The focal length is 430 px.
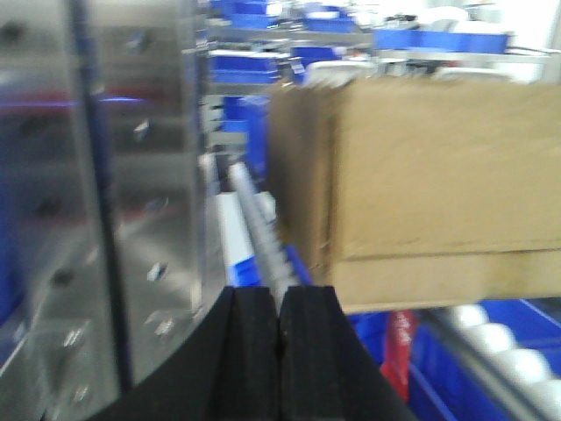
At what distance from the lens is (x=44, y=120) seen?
218 millimetres

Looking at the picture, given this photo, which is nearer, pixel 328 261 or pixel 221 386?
pixel 221 386

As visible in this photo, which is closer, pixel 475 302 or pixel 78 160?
pixel 78 160

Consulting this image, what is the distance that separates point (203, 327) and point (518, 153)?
0.338 m

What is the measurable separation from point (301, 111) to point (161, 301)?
0.206 meters

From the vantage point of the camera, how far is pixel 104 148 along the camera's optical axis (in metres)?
0.233

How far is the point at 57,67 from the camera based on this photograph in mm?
209

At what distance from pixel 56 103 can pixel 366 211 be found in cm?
22.6

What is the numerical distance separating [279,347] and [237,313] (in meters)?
0.014

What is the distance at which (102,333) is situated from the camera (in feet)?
0.891

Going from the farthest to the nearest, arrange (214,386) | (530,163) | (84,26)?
(530,163) > (84,26) > (214,386)

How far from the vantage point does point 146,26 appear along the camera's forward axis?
217 mm

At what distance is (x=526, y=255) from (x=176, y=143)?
31.5 centimetres

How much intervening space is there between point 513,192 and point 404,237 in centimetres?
9.7

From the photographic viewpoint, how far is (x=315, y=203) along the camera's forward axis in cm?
36.0

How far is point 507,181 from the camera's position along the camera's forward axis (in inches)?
13.81

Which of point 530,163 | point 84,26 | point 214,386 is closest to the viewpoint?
point 214,386

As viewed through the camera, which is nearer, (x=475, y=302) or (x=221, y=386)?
(x=221, y=386)

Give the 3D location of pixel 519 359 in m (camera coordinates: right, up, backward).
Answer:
(0.184, -0.124, -0.323)

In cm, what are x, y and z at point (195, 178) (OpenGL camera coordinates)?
(-4.4, 0.7, -25.4)

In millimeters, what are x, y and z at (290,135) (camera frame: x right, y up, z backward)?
(20, 56, -432)

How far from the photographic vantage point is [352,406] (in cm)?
6.7

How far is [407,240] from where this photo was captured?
13.76 inches
